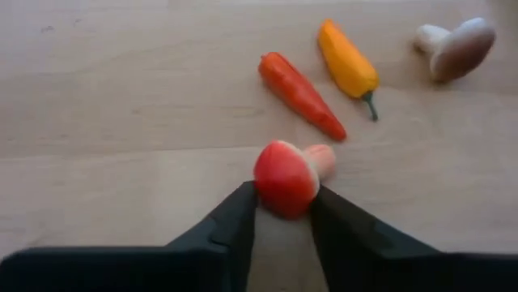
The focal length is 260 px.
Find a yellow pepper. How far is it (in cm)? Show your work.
Location: (346, 58)
Edge pixels: (336, 83), (365, 57)
Apparent size = sqrt((365 - 336)**2 + (83 - 57)**2) = 39 px
Real size ~ 1.9 cm
Distance from the camera = focal length * real size / apparent size = 260 * 1.9 / 39 = 12.7 cm
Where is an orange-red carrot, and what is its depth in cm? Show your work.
Location: (300, 95)
Edge pixels: (261, 59), (344, 138)
Apparent size = sqrt((344 - 261)**2 + (138 - 59)**2) = 115 px
Real size ~ 5.5 cm
Distance from the camera = focal length * real size / apparent size = 260 * 5.5 / 115 = 12.4 cm
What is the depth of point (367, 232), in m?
0.07
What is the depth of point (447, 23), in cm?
15.6
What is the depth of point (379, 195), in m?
0.11
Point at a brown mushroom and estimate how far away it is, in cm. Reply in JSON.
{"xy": [455, 49], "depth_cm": 12.2}
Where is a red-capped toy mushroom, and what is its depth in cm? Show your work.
Location: (285, 172)
Edge pixels: (261, 153), (317, 190)
Apparent size = sqrt((317 - 261)**2 + (190 - 153)**2) = 67 px
Real size ~ 2.5 cm
Distance from the camera = focal length * real size / apparent size = 260 * 2.5 / 67 = 9.7 cm
